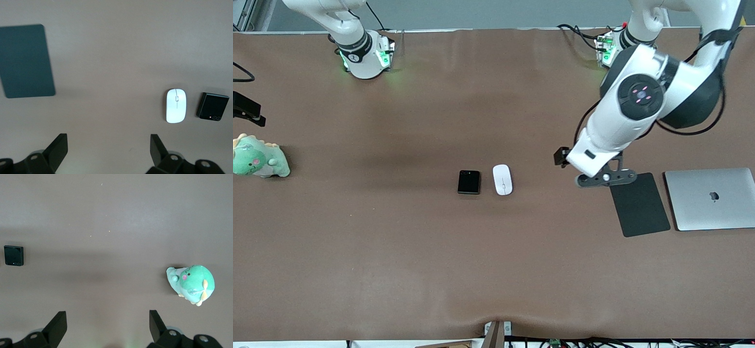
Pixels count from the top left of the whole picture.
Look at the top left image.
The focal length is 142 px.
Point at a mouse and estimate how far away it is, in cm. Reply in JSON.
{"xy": [175, 105], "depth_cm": 41.4}
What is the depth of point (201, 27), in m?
0.38
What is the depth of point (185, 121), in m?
0.45
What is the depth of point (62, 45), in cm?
39.7
